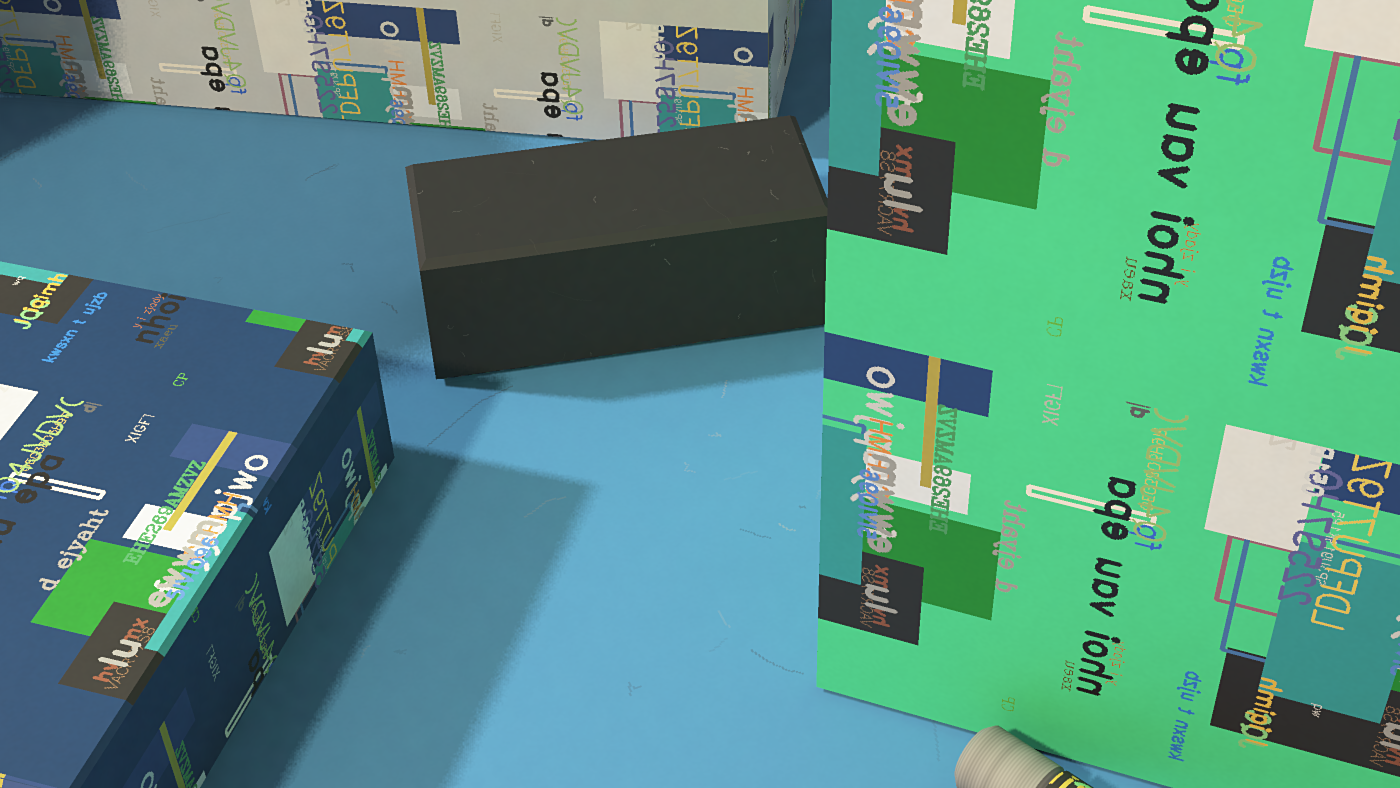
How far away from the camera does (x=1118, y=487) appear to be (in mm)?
235

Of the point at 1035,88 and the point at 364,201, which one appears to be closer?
the point at 1035,88

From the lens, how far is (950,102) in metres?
0.209

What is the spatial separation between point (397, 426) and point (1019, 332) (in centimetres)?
12.7

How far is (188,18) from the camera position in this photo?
373mm

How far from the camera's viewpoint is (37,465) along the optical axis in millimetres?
278

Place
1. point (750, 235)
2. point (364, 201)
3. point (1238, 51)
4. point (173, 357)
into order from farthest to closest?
point (364, 201) → point (750, 235) → point (173, 357) → point (1238, 51)

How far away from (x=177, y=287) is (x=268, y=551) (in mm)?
87

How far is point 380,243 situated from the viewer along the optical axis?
0.356 m

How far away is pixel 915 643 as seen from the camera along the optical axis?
0.266 m

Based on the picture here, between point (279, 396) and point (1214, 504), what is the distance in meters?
0.130

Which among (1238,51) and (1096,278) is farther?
(1096,278)

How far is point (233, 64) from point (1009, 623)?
0.643ft

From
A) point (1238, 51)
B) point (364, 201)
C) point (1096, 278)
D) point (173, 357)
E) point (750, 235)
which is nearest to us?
point (1238, 51)

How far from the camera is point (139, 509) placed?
271 millimetres

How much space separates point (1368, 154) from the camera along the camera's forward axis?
0.641 ft

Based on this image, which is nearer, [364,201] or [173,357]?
[173,357]

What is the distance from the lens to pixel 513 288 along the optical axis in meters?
0.318

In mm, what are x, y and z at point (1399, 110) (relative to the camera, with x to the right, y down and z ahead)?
(65, -27, 191)

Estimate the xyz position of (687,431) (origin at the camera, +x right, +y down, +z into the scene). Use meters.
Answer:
(-0.002, 0.006, 0.319)

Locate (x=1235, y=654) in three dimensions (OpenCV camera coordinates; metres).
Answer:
(0.064, 0.031, 0.246)

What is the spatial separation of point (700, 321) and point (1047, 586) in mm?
97

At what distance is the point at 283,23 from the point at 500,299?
85 millimetres
